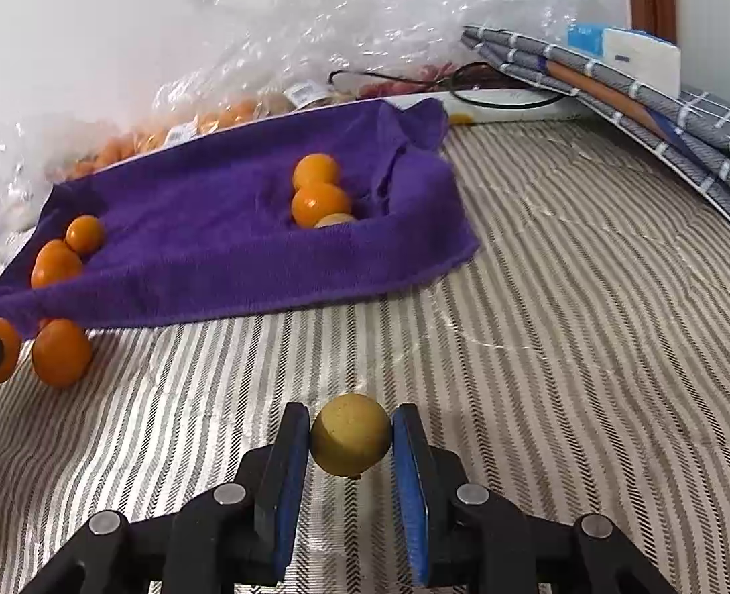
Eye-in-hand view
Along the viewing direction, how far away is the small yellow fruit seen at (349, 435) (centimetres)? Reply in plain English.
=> Approximately 10.7 cm.
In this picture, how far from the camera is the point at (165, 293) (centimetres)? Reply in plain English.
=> It's 20.1 cm away.
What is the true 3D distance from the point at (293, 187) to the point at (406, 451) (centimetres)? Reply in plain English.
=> Approximately 21.4 cm.
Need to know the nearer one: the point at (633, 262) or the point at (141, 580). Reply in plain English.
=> Pretty sure it's the point at (141, 580).
